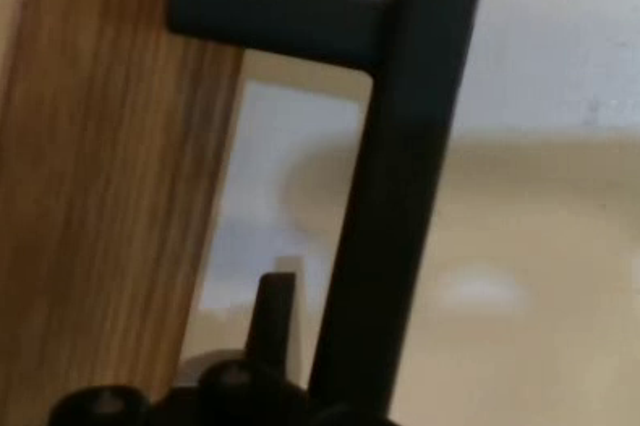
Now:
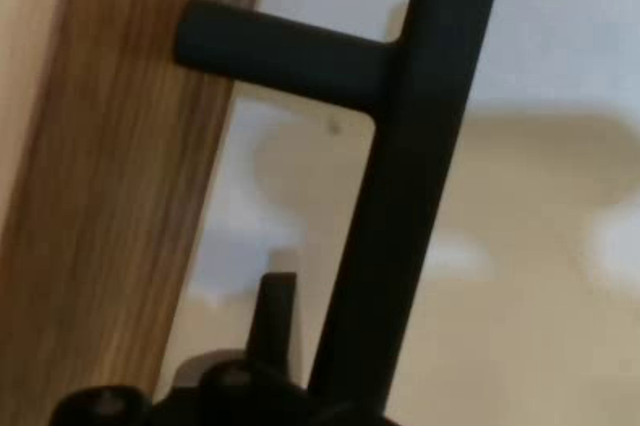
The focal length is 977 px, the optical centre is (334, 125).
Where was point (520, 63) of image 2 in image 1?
out of view
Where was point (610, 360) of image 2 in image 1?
out of view
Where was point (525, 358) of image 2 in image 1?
out of view
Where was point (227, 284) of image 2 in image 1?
[599, 358]
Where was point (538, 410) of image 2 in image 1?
out of view
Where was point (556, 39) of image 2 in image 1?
out of view
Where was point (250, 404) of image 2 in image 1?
on the gripper
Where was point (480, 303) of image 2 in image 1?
out of view
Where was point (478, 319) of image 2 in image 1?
out of view
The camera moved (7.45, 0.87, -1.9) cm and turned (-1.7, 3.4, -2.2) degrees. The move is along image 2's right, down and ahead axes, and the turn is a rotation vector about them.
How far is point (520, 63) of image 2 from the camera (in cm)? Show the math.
In image 1: out of view, so can't triangulate
Depth ≈ 24.5 cm
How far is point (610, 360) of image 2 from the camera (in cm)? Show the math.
In image 1: out of view, so can't triangulate
Depth ≈ 24.2 cm
